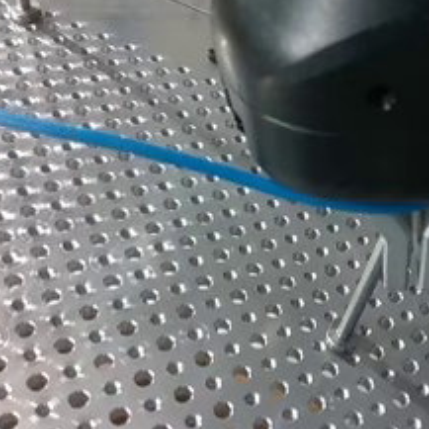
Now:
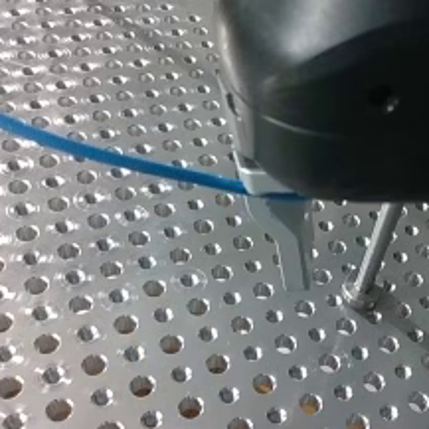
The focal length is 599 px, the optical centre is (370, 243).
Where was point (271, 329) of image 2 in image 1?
[267, 374]
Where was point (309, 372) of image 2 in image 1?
[299, 412]
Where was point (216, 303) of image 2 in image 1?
[219, 354]
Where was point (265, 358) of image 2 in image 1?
[263, 402]
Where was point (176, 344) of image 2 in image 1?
[188, 394]
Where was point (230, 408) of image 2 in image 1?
out of view
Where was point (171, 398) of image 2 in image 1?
out of view
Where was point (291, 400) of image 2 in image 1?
out of view
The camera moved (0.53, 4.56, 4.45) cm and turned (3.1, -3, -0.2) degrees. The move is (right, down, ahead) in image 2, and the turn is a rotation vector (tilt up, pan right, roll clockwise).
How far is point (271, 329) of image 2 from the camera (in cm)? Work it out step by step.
Same point in image 1: (267, 374)
Lens distortion: small
With the camera's turn undone = (267, 374) rotated by (-3.1, 3, 0.2) degrees = (297, 407)
Parallax in y = 407 - 329 = 78 px
Pixels from centre = 407 - 243 = 164 px
Depth = (focal length · move down - pixels from centre · move ahead) / parallax = (599 · 4.56 - 164 · 4.45) / 78 = (2731.44 - 729.8) / 78 = 2001.64 / 78 = 25.7 cm
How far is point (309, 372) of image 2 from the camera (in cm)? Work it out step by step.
Same point in image 1: (299, 412)
Lens distortion: small
With the camera's turn undone = (299, 412) rotated by (-3.1, 3, 0.2) degrees = (329, 446)
Parallax in y = 446 - 372 = 74 px
Pixels from centre = 446 - 243 = 203 px
Depth = (focal length · move down - pixels from centre · move ahead) / parallax = (599 · 4.56 - 203 · 4.45) / 74 = (2731.44 - 903.35) / 74 = 1828.09 / 74 = 24.7 cm
